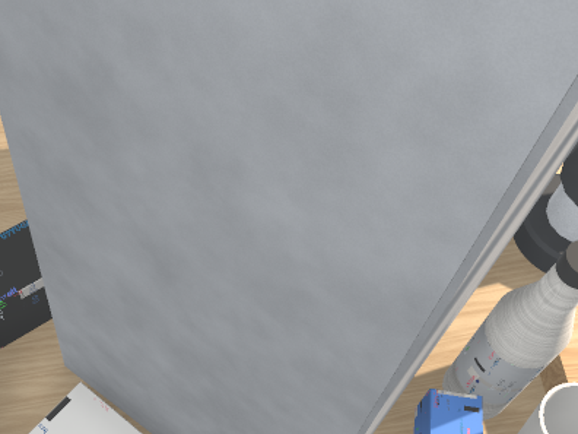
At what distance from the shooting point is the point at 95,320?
58.5 centimetres

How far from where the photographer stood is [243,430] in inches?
21.75

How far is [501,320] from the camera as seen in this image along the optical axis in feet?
2.12

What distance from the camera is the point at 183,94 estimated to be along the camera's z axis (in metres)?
0.33

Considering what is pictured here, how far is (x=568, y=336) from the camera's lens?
2.096 feet

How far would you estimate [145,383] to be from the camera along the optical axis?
2.016ft

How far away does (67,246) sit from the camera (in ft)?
1.70

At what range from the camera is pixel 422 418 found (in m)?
0.71

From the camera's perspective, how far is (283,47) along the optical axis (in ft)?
0.92
